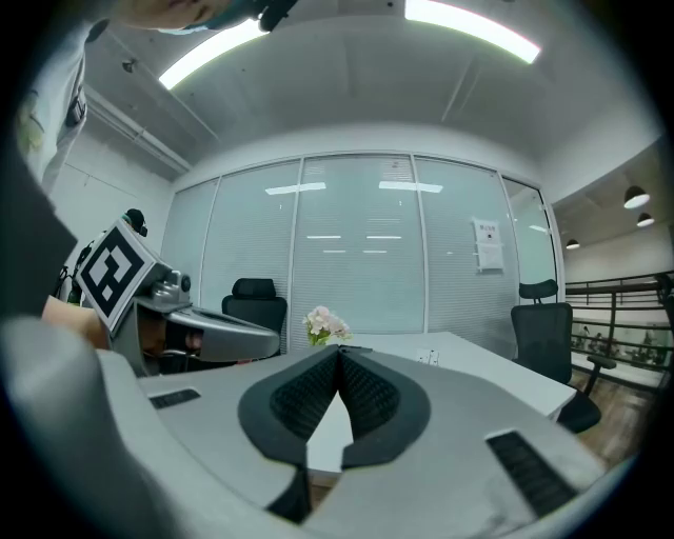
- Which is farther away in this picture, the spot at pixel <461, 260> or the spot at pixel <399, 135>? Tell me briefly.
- The spot at pixel <399, 135> is the more distant one.
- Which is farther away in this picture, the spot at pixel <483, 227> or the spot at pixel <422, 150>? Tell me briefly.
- The spot at pixel <422, 150> is the more distant one.
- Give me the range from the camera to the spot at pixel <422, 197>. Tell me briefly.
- Roughly 1.28 m.
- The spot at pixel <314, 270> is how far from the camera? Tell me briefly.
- Around 1.31 m.
